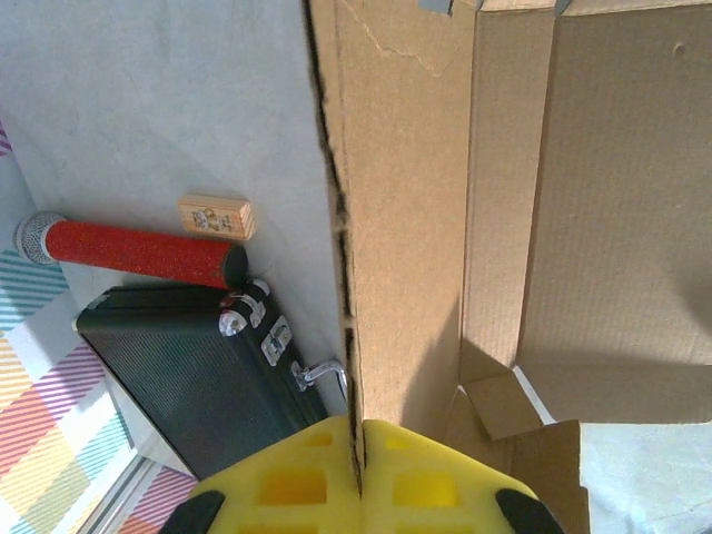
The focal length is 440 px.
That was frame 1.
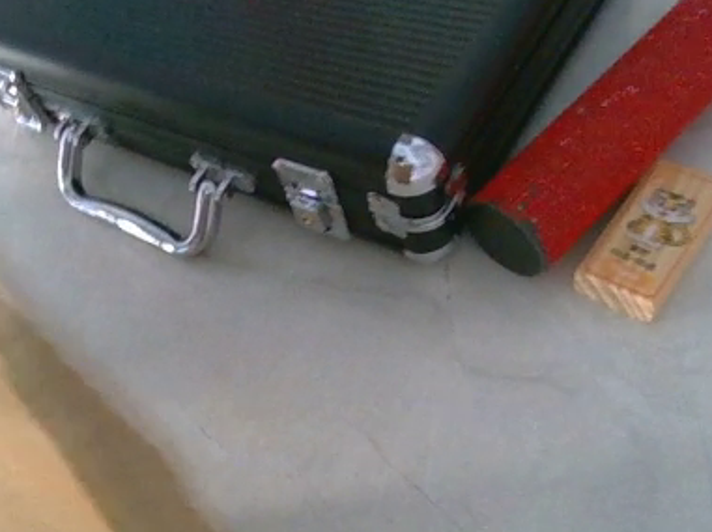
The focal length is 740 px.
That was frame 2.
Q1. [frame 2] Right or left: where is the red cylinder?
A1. right

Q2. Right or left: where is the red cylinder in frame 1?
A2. left

